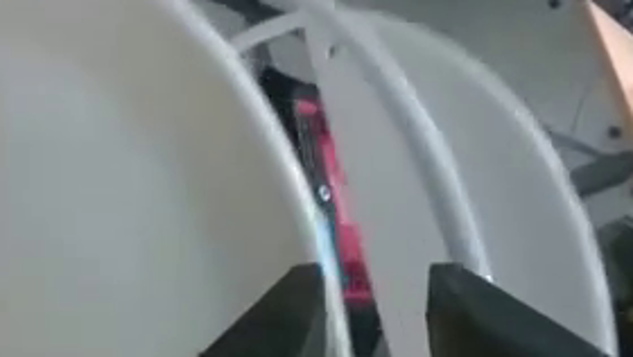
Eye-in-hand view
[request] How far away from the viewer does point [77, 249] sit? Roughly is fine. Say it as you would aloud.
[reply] sixteen centimetres
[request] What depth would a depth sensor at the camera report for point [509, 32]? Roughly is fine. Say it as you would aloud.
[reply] three hundred fifty-four centimetres
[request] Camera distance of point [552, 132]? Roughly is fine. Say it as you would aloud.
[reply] three hundred forty-three centimetres
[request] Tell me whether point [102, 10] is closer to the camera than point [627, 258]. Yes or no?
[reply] yes
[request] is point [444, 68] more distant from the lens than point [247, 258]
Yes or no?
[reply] yes
